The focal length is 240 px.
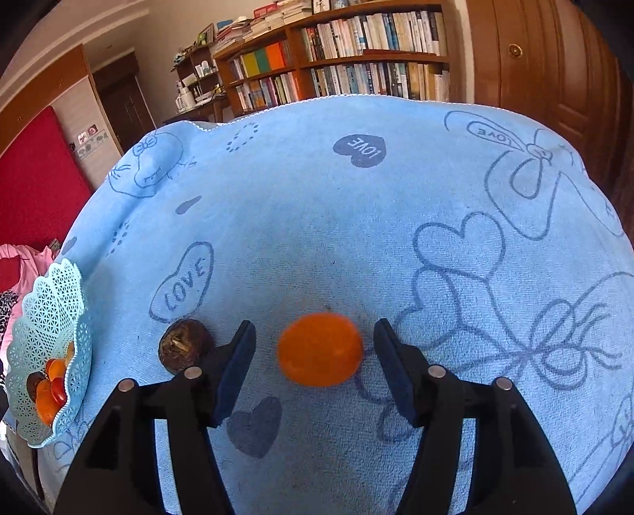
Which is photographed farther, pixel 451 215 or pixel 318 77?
pixel 318 77

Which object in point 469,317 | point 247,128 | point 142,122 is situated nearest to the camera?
point 469,317

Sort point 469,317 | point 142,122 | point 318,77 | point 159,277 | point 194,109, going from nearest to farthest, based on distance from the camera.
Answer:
point 469,317, point 159,277, point 318,77, point 194,109, point 142,122

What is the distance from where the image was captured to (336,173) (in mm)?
231

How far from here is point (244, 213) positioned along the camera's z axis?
22.0 centimetres

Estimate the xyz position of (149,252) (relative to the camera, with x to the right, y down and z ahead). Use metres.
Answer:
(-0.178, -0.009, 0.219)

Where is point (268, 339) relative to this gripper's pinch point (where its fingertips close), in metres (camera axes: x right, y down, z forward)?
(-0.029, 0.011, 0.011)

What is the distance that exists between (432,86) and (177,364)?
3.743 feet

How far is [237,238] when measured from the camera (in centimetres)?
20.1

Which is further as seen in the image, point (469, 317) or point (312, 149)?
point (312, 149)

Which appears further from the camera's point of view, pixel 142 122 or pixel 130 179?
pixel 142 122

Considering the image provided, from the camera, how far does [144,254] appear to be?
0.22 meters

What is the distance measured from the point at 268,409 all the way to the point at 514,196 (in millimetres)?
253

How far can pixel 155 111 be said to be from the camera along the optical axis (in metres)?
3.35

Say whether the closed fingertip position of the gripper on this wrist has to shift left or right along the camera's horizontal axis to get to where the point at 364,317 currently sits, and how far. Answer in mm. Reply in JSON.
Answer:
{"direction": "right", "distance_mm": 28}

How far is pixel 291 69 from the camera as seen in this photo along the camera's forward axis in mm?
1079

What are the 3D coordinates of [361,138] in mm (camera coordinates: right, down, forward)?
(58, -153, 272)

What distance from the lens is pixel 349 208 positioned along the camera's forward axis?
0.635 ft

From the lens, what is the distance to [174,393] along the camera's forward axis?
0.06 meters

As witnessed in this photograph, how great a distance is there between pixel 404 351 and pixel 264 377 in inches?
3.17

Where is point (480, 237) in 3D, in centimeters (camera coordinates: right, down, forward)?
(12.0, -1.7, 14.6)

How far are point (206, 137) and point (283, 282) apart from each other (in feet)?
1.27

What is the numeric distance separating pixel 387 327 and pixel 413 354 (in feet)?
0.07

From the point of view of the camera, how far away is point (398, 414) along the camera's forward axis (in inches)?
3.85

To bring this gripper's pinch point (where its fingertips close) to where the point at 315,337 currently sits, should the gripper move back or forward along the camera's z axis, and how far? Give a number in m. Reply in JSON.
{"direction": "back", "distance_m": 0.024}

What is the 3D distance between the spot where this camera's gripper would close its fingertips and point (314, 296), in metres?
0.03

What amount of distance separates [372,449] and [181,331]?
12.6cm
